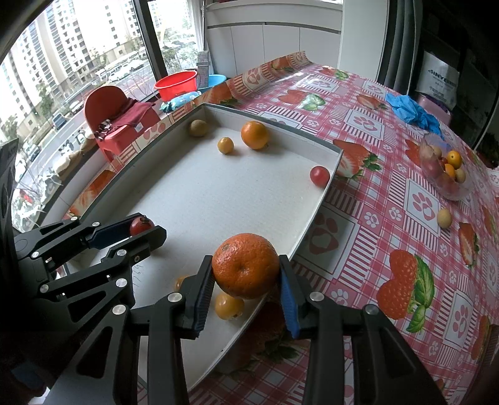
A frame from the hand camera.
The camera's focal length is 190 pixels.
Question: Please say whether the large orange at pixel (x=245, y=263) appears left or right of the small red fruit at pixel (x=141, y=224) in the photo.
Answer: right

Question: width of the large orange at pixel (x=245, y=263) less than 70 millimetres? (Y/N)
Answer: Y.

